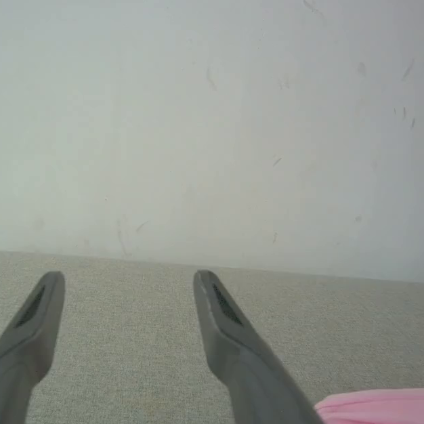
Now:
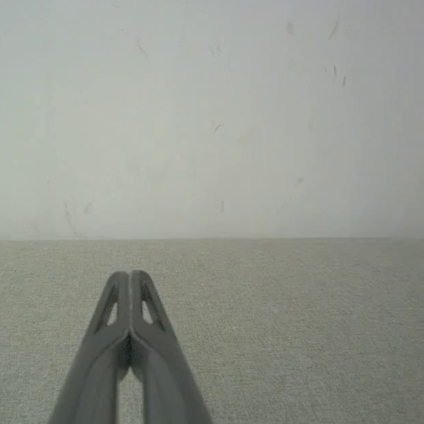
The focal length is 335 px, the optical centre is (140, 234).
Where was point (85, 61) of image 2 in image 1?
[153, 90]
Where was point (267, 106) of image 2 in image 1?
[329, 143]
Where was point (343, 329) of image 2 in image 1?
[411, 384]
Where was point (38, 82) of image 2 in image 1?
[106, 106]
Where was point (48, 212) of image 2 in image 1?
[100, 229]
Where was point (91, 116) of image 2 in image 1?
[153, 142]
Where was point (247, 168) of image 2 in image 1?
[303, 202]
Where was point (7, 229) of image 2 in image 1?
[59, 242]
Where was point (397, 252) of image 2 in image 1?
out of view
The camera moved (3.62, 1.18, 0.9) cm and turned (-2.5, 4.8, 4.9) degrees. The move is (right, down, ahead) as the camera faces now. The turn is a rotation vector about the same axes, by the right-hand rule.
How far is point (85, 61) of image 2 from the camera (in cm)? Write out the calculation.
Same point in image 1: (153, 90)
Lens distortion: small
Corrected for the turn = (153, 90) rotated by (2.5, -4.8, -4.9) degrees = (112, 73)
Shift in x = 112 - 85 = 27 px
Pixels from centre = 112 - 140 = -28 px
Depth = (focal length × move right - pixels from centre × move ahead) / shift = (335 × 3.62 - (-28) × 0.9) / 27 = (1212.7 - (-25.2)) / 27 = 1237.9 / 27 = 45.8 cm
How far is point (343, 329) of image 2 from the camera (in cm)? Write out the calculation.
Same point in image 1: (411, 384)
Lens distortion: too large to triangulate
Depth ≈ 27.6 cm
